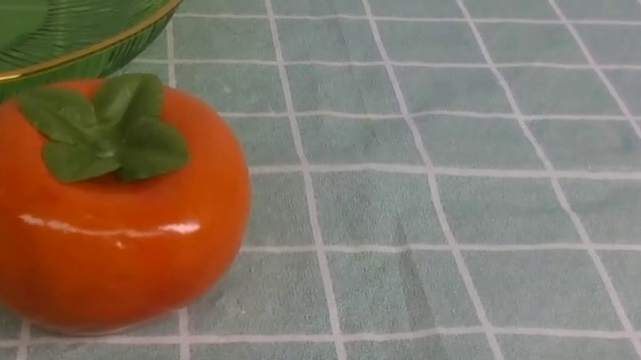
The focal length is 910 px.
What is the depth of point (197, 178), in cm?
25.3
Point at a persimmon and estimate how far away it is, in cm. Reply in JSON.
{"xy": [99, 189], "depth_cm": 24.4}
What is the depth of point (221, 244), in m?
0.257
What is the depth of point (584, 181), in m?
0.348
